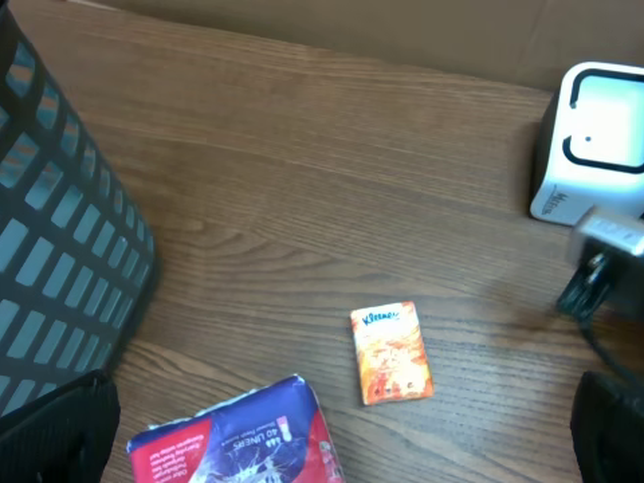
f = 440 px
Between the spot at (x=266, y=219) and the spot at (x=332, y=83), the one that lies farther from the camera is the spot at (x=332, y=83).
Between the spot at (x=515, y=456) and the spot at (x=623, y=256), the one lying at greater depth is the spot at (x=515, y=456).
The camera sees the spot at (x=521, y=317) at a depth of fourteen inches.
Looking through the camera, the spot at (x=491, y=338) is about fourteen inches away.
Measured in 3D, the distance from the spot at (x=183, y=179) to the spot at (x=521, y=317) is fourteen inches.
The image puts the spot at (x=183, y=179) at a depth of eighteen inches.
